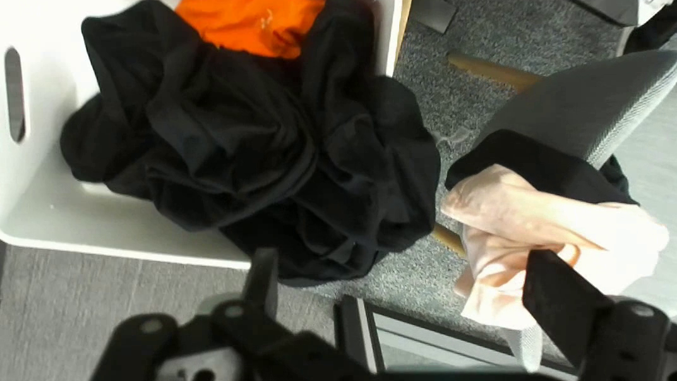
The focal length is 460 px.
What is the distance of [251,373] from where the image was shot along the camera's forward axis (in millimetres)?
100

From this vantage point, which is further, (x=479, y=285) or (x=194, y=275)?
(x=194, y=275)

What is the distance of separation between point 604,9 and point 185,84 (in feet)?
1.274

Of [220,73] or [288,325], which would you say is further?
[288,325]

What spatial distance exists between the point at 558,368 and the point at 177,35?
1.441 m

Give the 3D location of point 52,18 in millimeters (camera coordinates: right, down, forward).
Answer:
(-320, -193, 507)

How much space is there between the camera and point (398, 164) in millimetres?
415

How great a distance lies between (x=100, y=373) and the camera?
89mm

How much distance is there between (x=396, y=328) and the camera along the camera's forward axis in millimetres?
1348

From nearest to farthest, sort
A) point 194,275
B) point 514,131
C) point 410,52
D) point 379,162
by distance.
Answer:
point 379,162 < point 514,131 < point 410,52 < point 194,275

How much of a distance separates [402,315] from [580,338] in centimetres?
130.9

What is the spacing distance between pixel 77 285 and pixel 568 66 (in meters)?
1.498

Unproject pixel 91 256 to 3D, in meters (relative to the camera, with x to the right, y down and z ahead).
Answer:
(-0.717, 0.191, 1.306)

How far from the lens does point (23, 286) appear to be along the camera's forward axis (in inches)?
52.11

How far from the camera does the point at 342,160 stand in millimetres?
403

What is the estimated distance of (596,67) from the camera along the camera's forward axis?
0.660 meters

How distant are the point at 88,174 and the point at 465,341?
118.6 centimetres

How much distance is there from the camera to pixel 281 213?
46.4 cm

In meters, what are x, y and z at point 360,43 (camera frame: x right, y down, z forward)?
(0.022, -0.145, 0.464)

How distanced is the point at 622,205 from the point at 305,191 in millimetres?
301

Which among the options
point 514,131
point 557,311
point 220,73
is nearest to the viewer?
point 557,311

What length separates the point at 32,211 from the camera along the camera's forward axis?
0.489m

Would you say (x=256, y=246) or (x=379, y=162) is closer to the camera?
(x=379, y=162)
